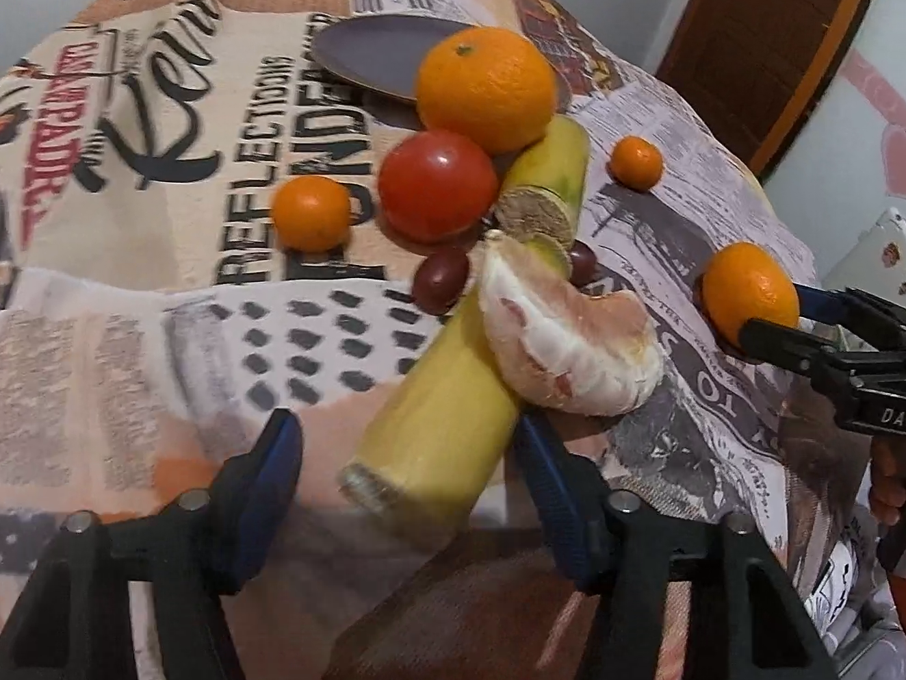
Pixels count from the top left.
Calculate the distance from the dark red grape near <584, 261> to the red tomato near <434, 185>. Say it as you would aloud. seven centimetres
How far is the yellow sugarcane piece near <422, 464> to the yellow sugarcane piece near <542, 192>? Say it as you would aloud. eleven centimetres
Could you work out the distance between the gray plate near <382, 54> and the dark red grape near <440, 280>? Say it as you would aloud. twenty-two centimetres
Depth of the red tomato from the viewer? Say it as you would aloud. sixteen centimetres
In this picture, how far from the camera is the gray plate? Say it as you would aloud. twenty-eight centimetres
